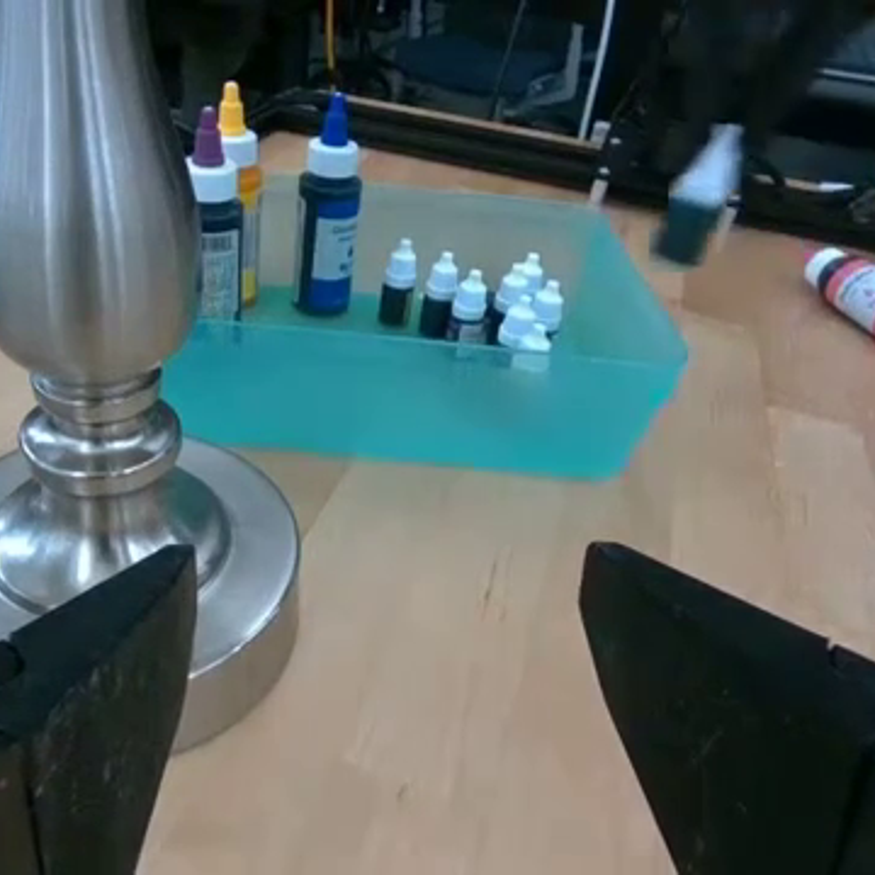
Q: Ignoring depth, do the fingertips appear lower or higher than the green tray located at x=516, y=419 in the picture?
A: The fingertips are lower in the picture.
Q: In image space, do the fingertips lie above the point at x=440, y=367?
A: No.
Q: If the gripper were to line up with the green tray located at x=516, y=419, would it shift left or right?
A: Right, judging by the image.
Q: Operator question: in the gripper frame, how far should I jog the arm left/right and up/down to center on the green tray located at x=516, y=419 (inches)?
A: You'd move 2.8 inches to the right and 1.9 inches down.
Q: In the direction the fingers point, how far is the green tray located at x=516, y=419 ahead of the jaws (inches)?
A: Estimated 8.9 inches.
